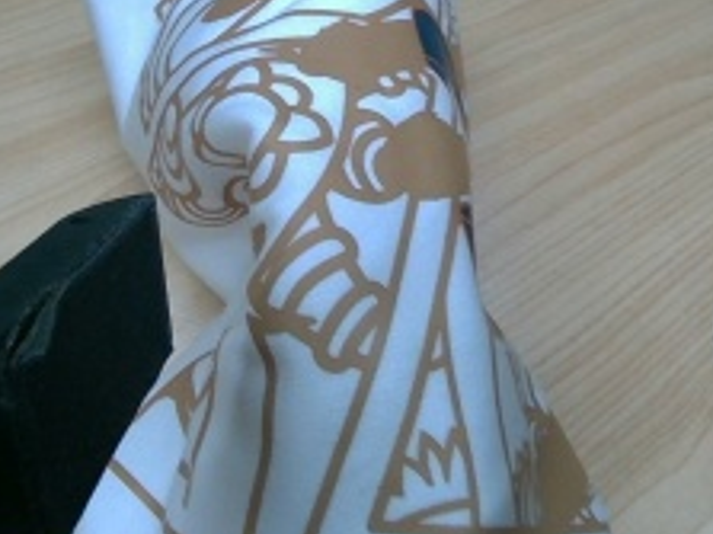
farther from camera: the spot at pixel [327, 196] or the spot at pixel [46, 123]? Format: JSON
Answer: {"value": "spot at pixel [46, 123]"}
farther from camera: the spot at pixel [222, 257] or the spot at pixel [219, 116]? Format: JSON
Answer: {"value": "spot at pixel [222, 257]"}
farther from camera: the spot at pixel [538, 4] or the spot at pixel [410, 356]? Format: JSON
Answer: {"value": "spot at pixel [538, 4]"}
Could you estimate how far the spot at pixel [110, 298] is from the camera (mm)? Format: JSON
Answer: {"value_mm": 84}
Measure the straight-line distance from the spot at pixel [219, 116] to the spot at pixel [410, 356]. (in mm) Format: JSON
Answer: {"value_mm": 59}
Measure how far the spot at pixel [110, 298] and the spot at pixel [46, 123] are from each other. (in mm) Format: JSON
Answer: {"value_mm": 181}
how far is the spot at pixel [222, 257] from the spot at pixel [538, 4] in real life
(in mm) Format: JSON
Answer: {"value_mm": 179}
